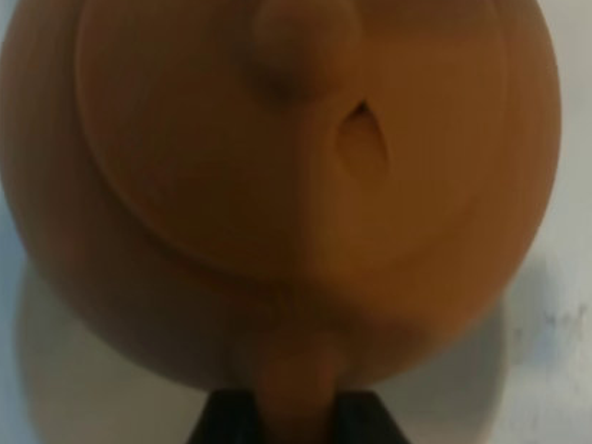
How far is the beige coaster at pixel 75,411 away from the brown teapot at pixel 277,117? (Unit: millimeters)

approx 118 mm

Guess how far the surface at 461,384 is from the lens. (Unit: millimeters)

The depth is 200 mm.

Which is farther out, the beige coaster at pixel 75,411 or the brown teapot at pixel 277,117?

That's the beige coaster.

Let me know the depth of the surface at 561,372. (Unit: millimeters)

About 205 mm.

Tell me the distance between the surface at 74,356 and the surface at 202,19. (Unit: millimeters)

About 115 mm, straight-line.

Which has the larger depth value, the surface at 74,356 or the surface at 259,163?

The surface at 74,356 is more distant.

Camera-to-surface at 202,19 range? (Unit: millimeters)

Looks like 106 mm.

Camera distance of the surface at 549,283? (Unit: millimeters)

207 mm, roughly.

